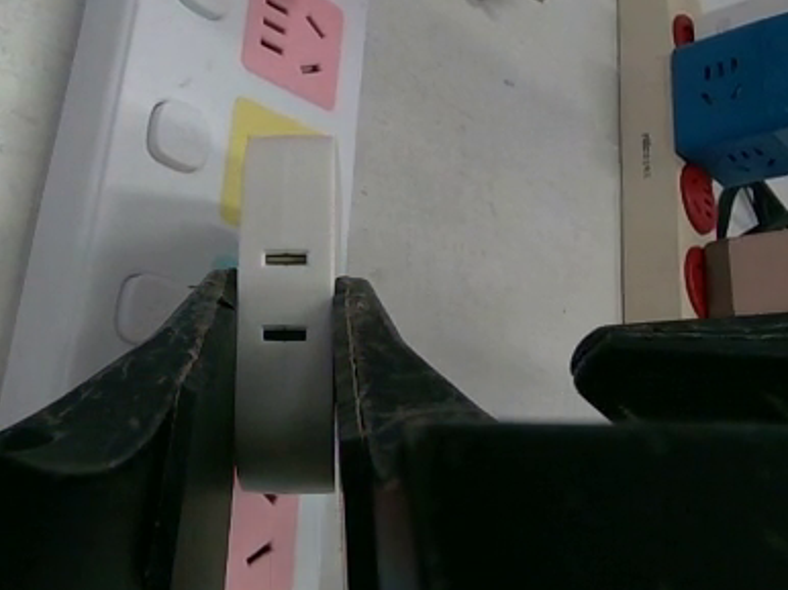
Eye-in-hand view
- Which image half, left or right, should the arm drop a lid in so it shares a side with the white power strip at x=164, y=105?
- left
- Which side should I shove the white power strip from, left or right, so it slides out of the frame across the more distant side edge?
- left
